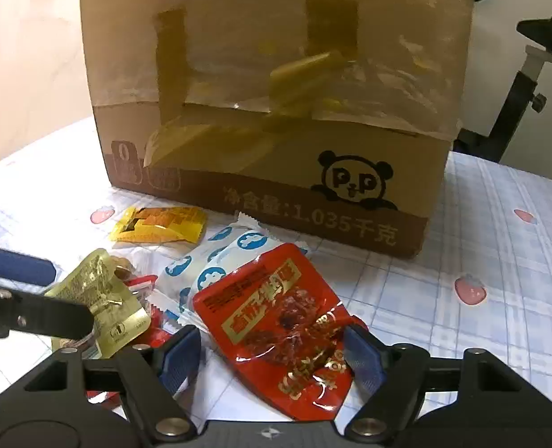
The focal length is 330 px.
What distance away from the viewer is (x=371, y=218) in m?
0.21

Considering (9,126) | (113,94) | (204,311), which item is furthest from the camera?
(9,126)

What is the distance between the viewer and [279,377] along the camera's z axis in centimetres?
13.1

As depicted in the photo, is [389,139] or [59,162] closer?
[389,139]

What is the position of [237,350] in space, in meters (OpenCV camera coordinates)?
(-0.015, 0.050, 0.126)

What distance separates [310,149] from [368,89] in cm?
5.4

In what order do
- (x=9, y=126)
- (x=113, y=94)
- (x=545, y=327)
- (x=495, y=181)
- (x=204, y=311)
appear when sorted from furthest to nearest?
(x=9, y=126)
(x=495, y=181)
(x=113, y=94)
(x=545, y=327)
(x=204, y=311)

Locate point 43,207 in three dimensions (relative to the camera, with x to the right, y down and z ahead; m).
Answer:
(-0.240, -0.022, 0.285)

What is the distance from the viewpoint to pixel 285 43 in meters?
0.17

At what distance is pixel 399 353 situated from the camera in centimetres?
9.0

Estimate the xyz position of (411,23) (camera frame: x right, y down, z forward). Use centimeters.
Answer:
(6.9, -10.4, 13.9)

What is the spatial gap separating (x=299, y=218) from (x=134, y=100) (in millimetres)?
164

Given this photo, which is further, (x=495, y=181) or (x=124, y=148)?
(x=495, y=181)

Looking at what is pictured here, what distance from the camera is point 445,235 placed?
24.3cm

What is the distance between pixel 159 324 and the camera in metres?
0.16

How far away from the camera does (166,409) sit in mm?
60

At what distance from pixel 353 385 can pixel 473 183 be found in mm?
295

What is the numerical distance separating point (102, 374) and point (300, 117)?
0.16 m

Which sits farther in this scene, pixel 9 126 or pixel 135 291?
pixel 9 126

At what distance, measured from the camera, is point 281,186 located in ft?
0.75

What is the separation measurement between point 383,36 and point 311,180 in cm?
10.3

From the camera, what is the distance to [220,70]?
7.73 inches

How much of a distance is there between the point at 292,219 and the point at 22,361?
0.20 m
